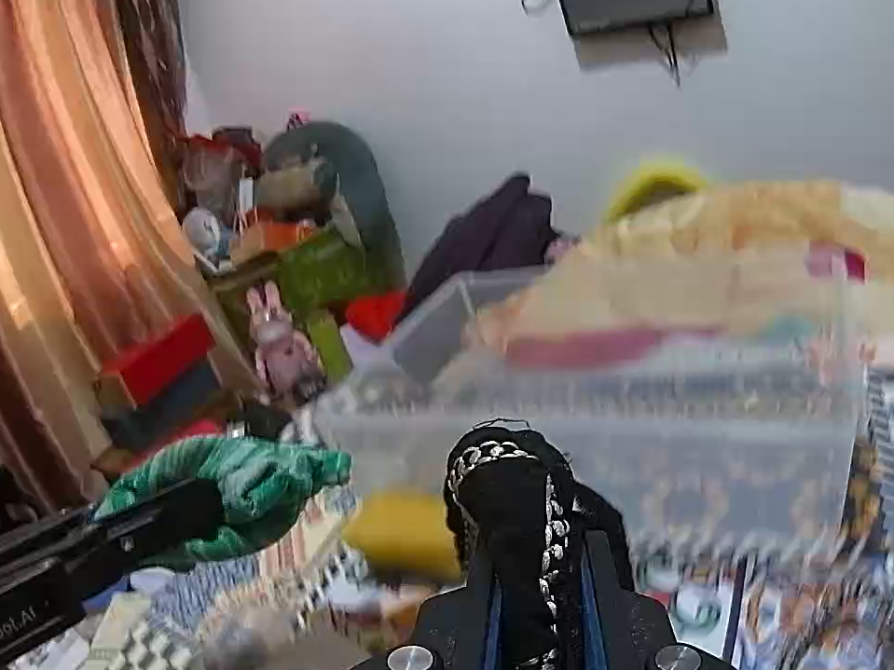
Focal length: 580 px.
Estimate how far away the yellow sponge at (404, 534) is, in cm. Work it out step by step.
Physical size ≈ 4.0 cm
Edge pixels: (398, 572), (411, 491)
Size in pixels = √((411 − 398)² + (572 − 491)²) = 82 px
Distance = focal length × physical size / size in pixels = 580 × 4.0 / 82 = 28.3 cm
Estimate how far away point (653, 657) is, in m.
0.07
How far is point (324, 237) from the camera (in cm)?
165.5
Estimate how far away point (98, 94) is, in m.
1.30
